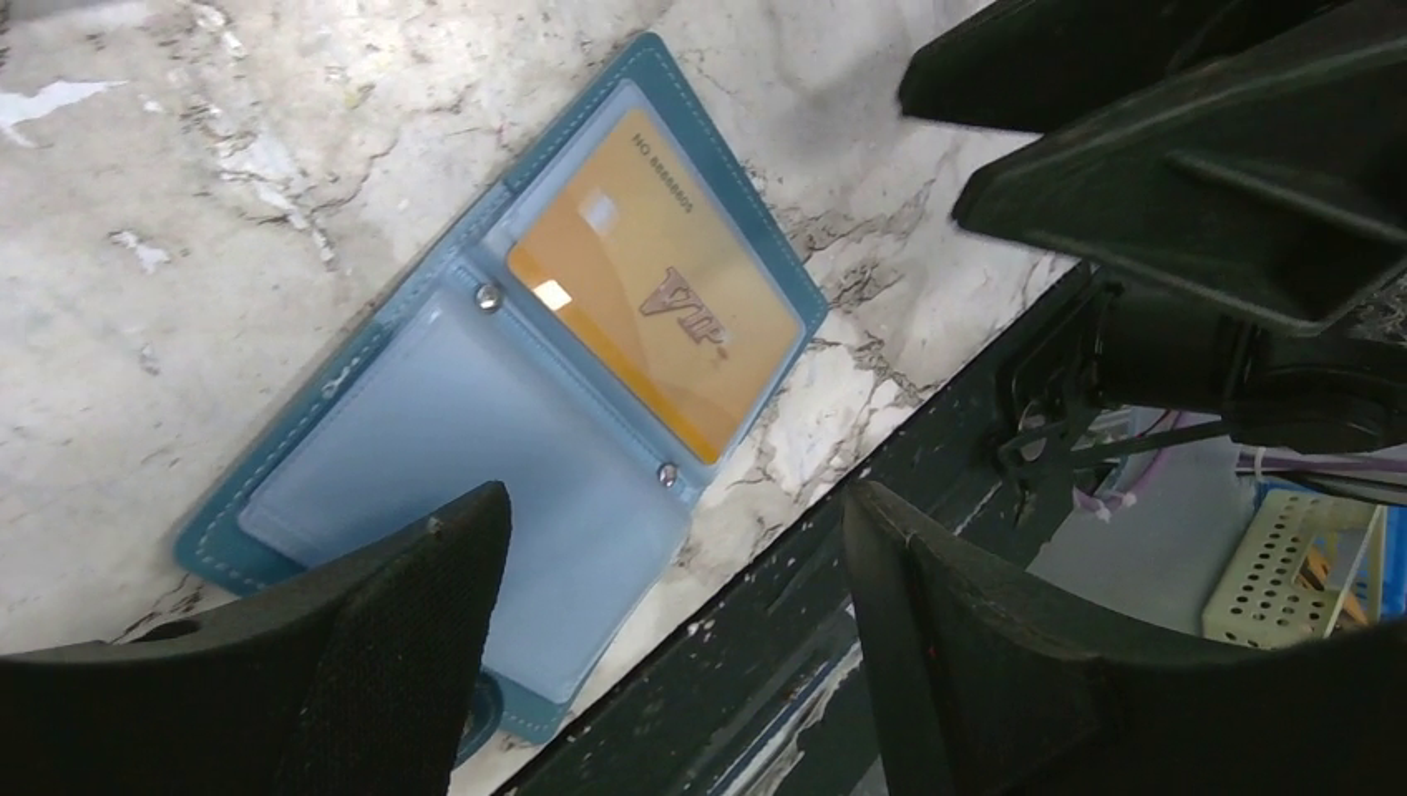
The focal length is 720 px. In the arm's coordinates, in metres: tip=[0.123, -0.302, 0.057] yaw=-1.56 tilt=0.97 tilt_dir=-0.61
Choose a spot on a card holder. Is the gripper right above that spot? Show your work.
Card holder: pixel (564, 365)
Going straight down, the gripper lands at: (573, 463)
Gap right in the image ≈ -0.002 m
Gap up in the image ≈ 0.025 m
Image right, in the arm's axes = (cos(yaw), sin(yaw)) = (cos(-1.56), sin(-1.56)) = (0.011, -1.000)
Image up, in the arm's axes = (-sin(yaw), cos(yaw)) = (1.000, 0.011)
Move = gap right * image right + gap up * image up = -0.002 * (0.011, -1.000) + 0.025 * (1.000, 0.011) = (0.025, 0.002) m
Goal = tip + move = (0.123, -0.302) + (0.025, 0.002) = (0.148, -0.300) m
Length of the move = sqrt(0.025^2 + 0.002^2) = 0.025 m
Lined up (within 0.02 m)? 0.025 >= 0.02, so no
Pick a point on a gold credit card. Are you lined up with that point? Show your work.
Gold credit card: pixel (632, 261)
Going straight down, the gripper lands at: (573, 463)
Gap right in the image ≈ 0.018 m
Gap up in the image ≈ 0.051 m
Image right, in the arm's axes = (cos(yaw), sin(yaw)) = (cos(-1.56), sin(-1.56)) = (0.011, -1.000)
Image up, in the arm's axes = (-sin(yaw), cos(yaw)) = (1.000, 0.011)
Move = gap right * image right + gap up * image up = 0.018 * (0.011, -1.000) + 0.051 * (1.000, 0.011) = (0.051, -0.017) m
Goal = tip + move = (0.123, -0.302) + (0.051, -0.017) = (0.174, -0.319) m
Length of the move = sqrt(0.051^2 + (-0.017)^2) = 0.054 m
Lined up (within 0.02 m)? 0.054 >= 0.02, so no
